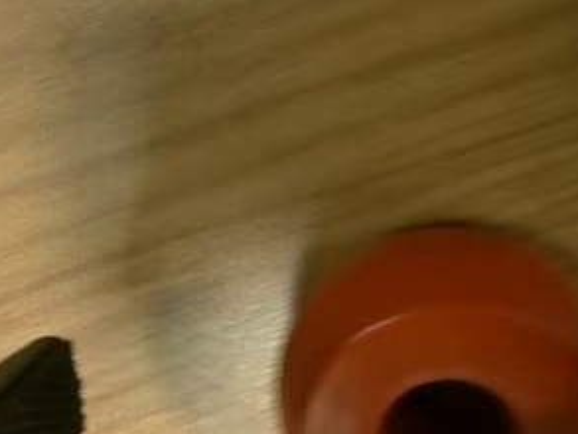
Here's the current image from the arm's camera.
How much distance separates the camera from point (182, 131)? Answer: 10 cm
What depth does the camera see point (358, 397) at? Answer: 9 cm
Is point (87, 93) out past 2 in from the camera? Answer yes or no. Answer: yes
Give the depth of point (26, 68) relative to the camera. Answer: 10 cm
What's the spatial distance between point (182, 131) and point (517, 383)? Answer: 5 cm
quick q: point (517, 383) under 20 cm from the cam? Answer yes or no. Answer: yes
